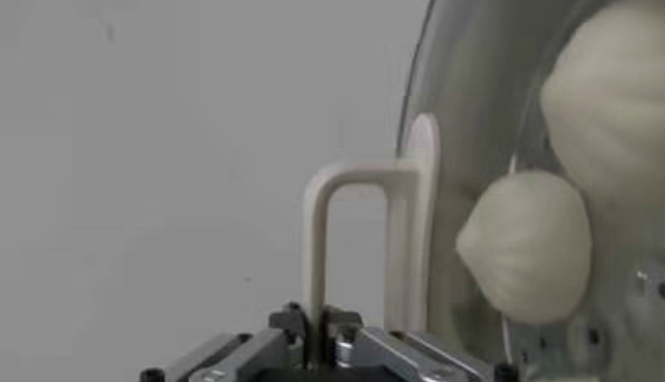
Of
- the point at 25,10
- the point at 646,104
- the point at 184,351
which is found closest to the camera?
the point at 646,104

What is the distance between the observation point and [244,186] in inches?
19.63

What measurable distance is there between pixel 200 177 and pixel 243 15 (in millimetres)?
152

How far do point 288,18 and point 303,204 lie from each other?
0.558 ft

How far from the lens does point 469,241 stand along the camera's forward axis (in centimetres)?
28.8

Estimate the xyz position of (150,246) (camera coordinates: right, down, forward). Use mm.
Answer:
(-174, 53, 496)

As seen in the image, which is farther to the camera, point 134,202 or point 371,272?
point 371,272

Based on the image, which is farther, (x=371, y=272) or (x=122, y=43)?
(x=371, y=272)

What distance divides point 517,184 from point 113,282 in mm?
384

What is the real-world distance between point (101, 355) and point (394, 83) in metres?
0.386

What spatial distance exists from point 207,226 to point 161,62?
157 mm

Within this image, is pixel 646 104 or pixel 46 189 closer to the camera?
pixel 646 104

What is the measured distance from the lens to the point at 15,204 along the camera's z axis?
469mm

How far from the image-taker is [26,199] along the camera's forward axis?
0.470m

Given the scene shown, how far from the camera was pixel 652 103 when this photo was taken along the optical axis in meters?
0.196

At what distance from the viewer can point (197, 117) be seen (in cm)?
48.3

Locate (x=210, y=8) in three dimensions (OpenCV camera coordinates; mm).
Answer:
(-110, -162, 469)

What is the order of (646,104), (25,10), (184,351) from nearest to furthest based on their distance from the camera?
(646,104)
(25,10)
(184,351)

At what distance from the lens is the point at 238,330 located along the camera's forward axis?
0.522 m

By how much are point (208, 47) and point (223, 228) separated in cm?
16.7

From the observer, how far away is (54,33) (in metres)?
0.451

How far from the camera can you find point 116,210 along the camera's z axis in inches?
19.10

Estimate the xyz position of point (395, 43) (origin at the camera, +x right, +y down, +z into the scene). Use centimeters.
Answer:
(5.7, -13.5, 49.5)
